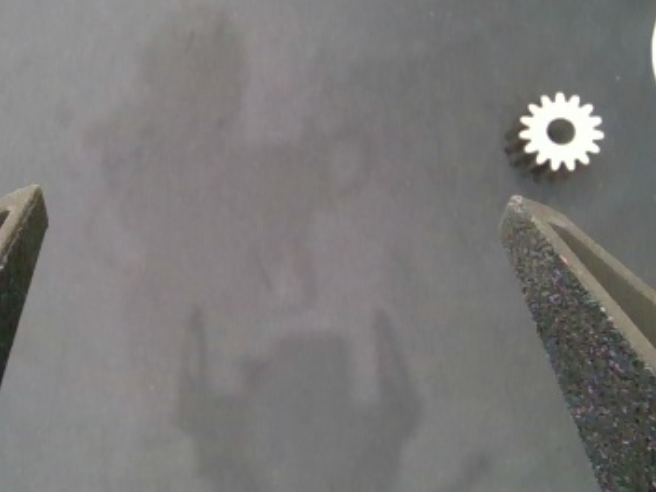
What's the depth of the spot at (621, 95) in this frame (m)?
about 0.377 m

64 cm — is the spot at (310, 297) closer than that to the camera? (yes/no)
yes

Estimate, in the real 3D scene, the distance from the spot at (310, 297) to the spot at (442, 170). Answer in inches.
about 4.2 in

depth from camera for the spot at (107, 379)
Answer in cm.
about 33.8 cm

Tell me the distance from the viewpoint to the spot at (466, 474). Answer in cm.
about 34.7 cm

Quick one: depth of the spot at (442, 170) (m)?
about 0.365 m

